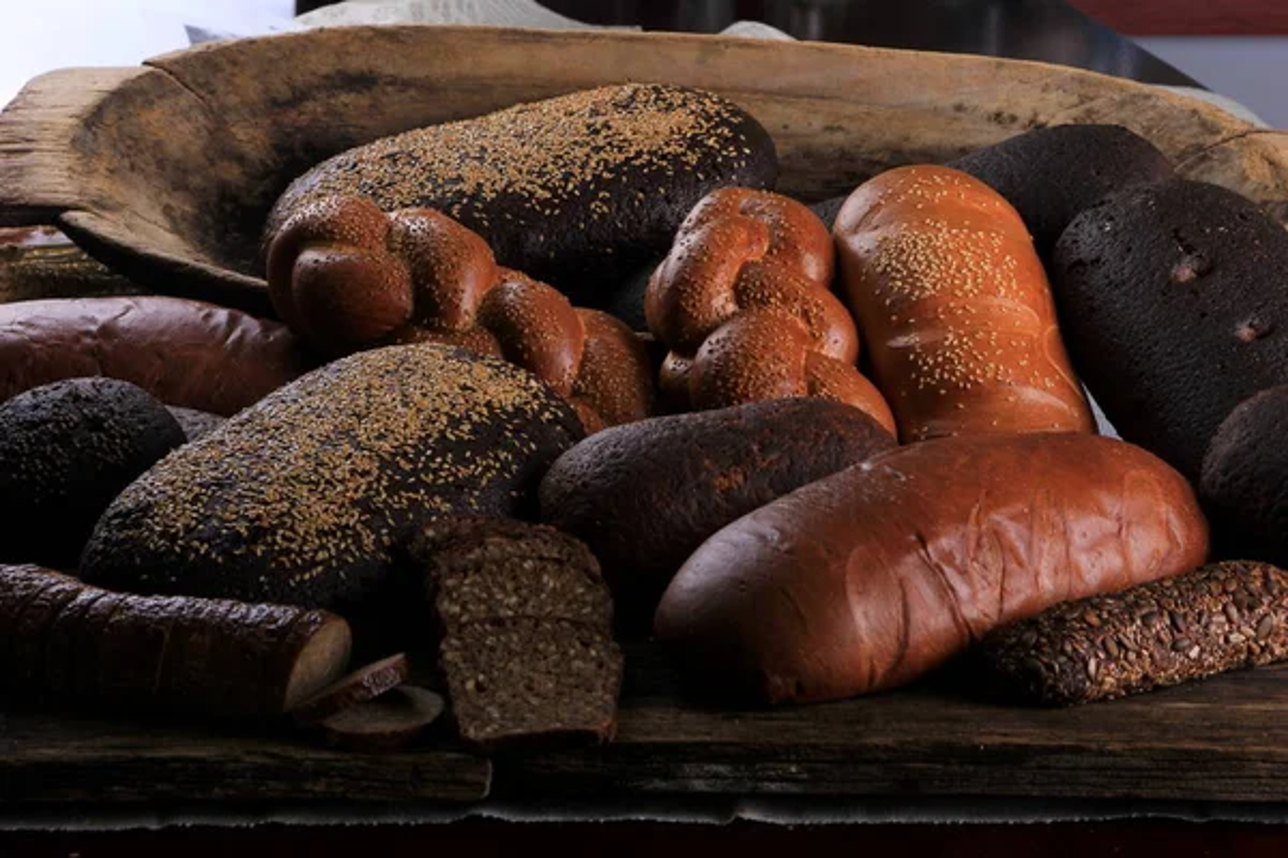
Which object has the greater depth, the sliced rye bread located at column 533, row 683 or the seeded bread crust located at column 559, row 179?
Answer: The seeded bread crust sits farther back.
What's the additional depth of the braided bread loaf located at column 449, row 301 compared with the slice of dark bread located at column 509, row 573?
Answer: By about 0.24m.
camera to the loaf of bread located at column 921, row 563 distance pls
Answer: Looks like 1.20m.
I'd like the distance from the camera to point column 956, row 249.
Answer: Around 1.54m.
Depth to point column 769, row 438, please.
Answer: 1.29m or so.
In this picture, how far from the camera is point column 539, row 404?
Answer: 1.36m from the camera.
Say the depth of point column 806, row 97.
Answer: It's 2.03m away.
